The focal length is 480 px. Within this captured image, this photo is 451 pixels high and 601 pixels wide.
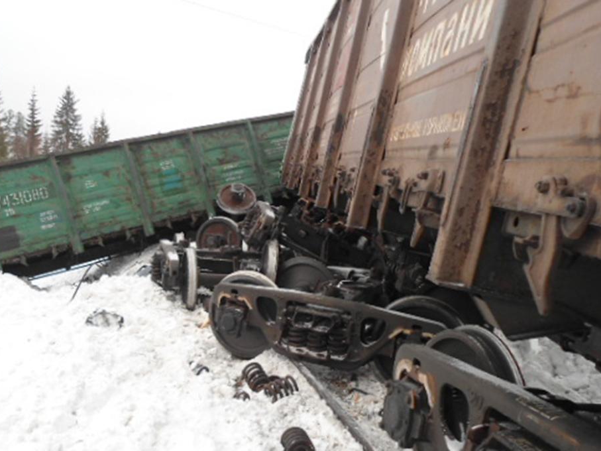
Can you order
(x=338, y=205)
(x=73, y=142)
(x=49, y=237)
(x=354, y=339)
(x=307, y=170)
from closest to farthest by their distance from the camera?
(x=354, y=339) → (x=338, y=205) → (x=307, y=170) → (x=49, y=237) → (x=73, y=142)

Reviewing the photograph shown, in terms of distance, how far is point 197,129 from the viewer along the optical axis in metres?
11.6

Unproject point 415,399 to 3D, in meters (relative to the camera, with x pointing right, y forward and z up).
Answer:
(0.59, 2.53, -0.89)

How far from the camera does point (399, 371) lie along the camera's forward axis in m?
2.87

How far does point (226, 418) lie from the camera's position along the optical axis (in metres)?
3.69

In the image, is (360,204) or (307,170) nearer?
(360,204)

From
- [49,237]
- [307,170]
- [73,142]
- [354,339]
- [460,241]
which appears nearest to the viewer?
[460,241]

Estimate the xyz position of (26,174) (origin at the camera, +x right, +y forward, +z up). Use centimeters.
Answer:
(-598, 1014, 111)

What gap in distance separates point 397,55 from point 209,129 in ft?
29.7

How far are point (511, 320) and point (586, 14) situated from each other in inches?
53.9

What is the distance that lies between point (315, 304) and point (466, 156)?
2441 millimetres

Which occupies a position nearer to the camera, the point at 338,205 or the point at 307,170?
the point at 338,205

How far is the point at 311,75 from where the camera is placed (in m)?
8.03

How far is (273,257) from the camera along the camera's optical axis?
19.6ft

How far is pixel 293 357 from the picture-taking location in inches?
162

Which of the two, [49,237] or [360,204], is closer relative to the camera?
[360,204]

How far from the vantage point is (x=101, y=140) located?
51.2 meters

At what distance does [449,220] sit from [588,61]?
2.25 ft

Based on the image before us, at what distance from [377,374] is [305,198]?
254cm

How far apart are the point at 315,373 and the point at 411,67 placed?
2894 millimetres

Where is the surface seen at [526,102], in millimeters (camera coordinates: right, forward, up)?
(751, 1680, 411)

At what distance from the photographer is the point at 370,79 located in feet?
12.9

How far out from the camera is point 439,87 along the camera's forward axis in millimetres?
2489
